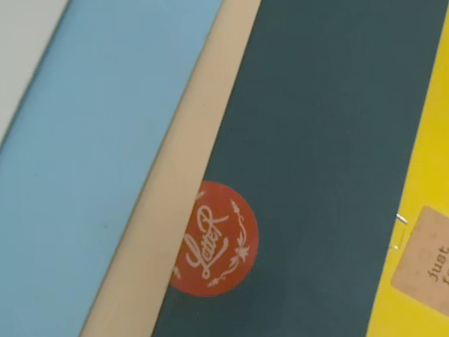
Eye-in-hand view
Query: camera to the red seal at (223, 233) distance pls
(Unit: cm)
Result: 12.8 cm.
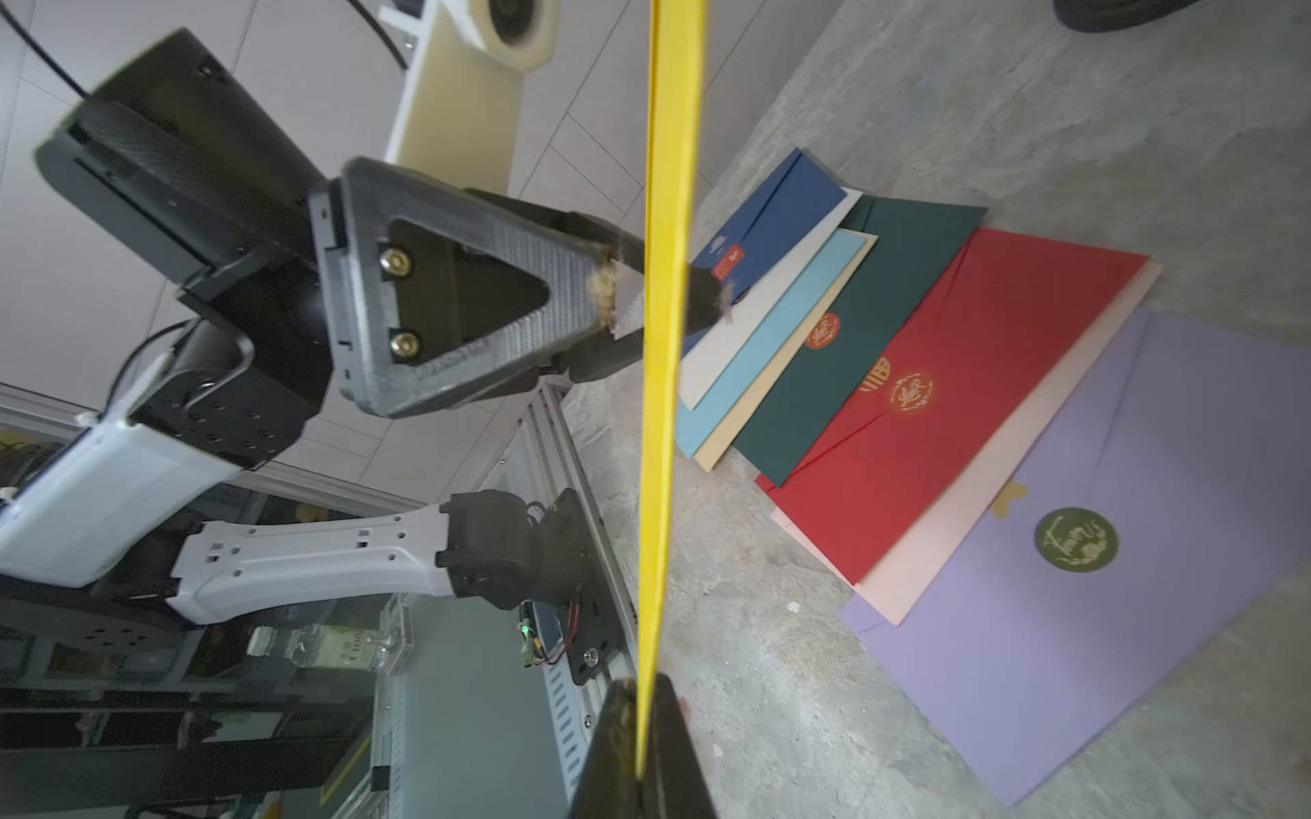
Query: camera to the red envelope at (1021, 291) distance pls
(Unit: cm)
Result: 28.2 cm.
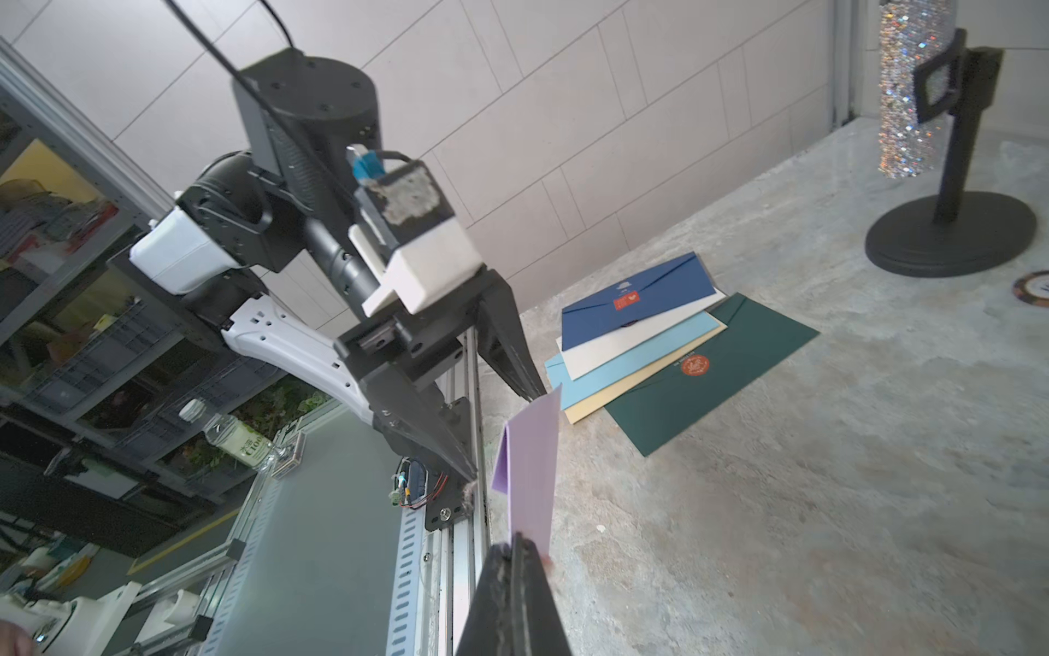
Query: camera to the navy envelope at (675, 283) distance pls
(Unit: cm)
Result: 54.3 cm.
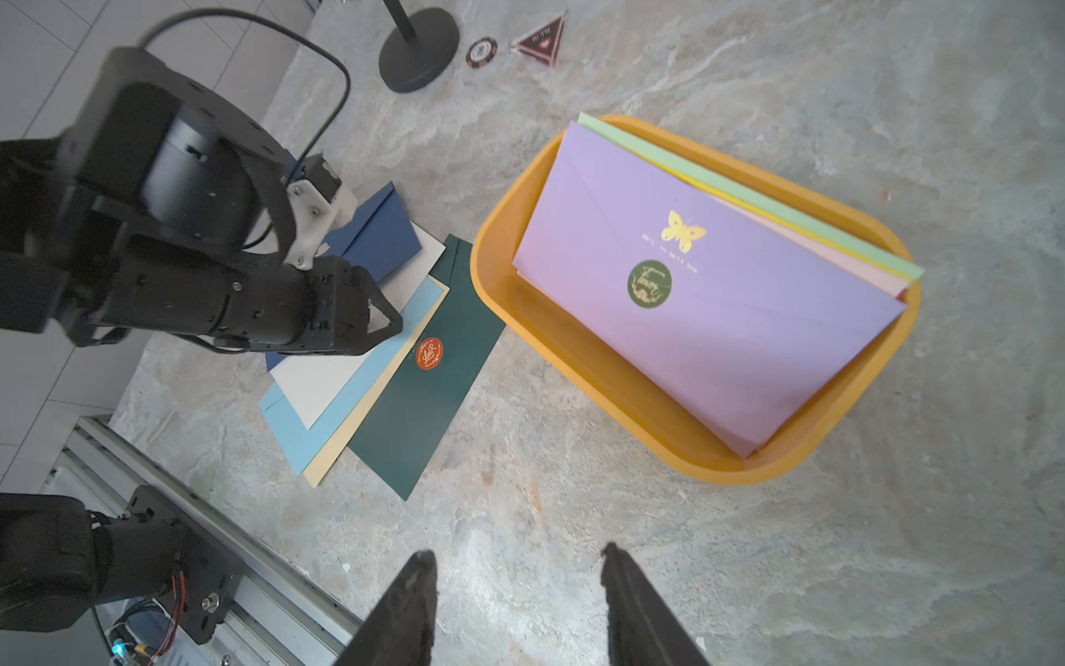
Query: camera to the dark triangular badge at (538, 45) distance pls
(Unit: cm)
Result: 43.2 cm.
